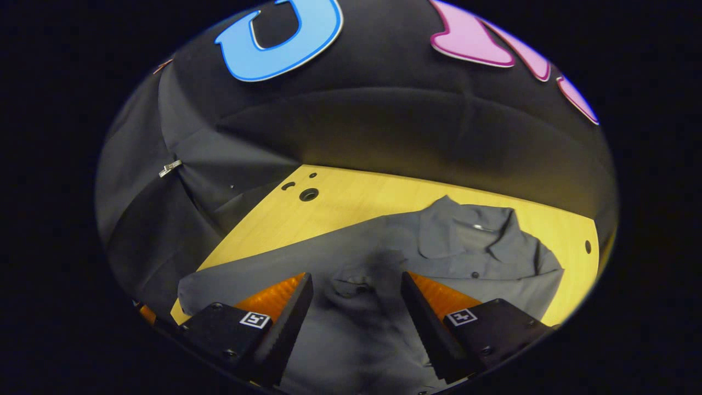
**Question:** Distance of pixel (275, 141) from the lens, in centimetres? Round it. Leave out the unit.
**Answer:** 46

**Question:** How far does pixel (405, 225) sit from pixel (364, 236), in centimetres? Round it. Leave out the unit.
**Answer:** 8

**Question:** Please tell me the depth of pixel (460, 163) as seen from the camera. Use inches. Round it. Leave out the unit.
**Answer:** 12

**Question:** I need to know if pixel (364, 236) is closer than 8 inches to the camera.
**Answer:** nope

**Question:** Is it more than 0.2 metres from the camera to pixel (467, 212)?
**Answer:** yep

